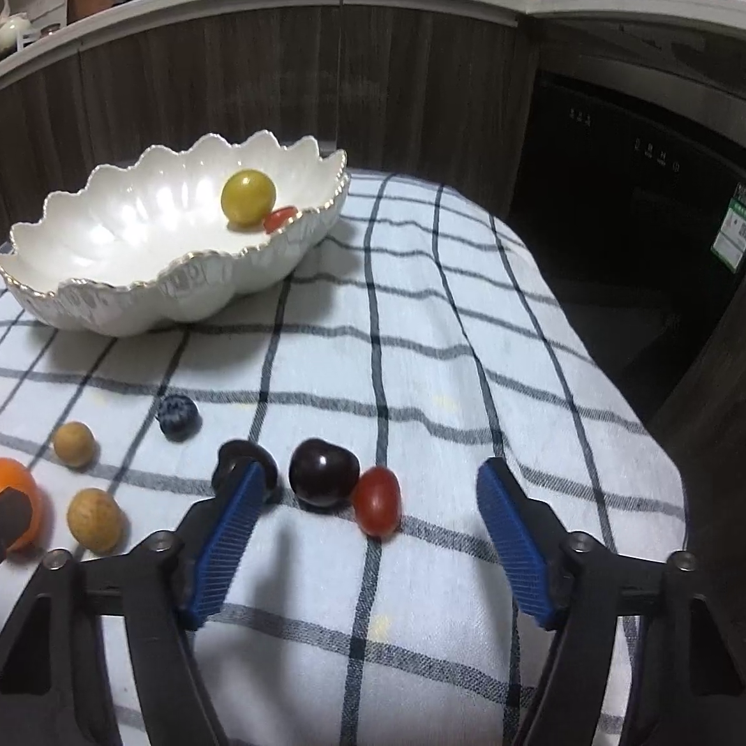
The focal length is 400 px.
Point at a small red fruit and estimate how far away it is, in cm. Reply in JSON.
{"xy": [376, 494], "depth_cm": 14.1}
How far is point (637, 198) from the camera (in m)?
0.40
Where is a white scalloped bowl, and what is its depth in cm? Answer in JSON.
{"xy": [128, 254], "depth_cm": 29.1}
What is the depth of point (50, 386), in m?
0.19
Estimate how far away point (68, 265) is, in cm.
25.7
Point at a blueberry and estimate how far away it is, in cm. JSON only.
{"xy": [178, 413], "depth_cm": 16.9}
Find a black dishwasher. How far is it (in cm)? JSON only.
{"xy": [642, 214], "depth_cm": 40.2}
